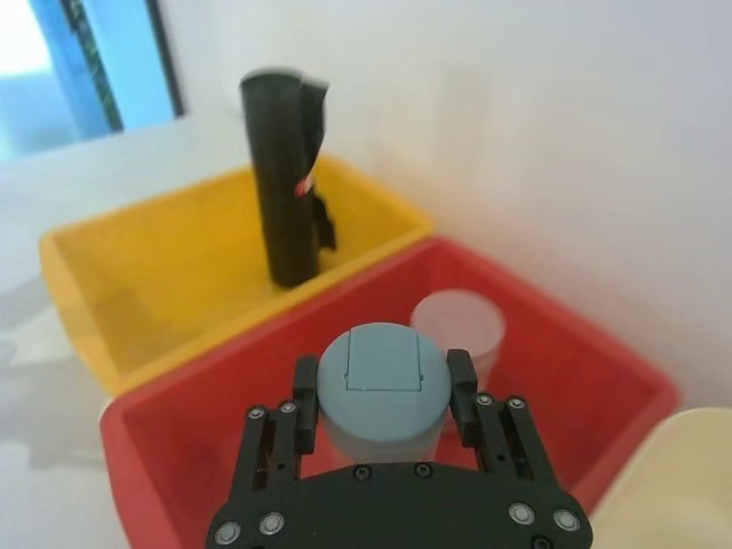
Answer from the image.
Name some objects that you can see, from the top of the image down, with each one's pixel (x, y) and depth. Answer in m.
- black cylindrical bottle: [284, 111], 0.273 m
- yellow bin: [143, 289], 0.368 m
- clear plastic cup: [468, 320], 0.240 m
- red bin: [170, 443], 0.238 m

